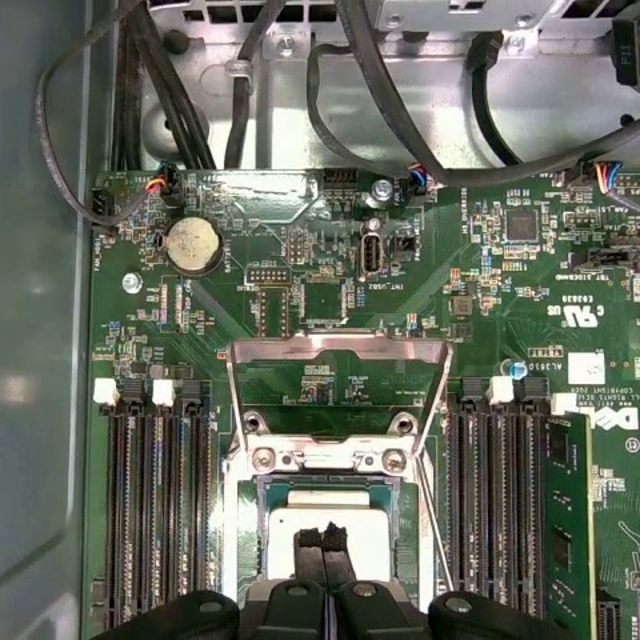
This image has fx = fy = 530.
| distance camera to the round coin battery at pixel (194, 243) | 0.19 m |
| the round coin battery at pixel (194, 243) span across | 0.02 m |
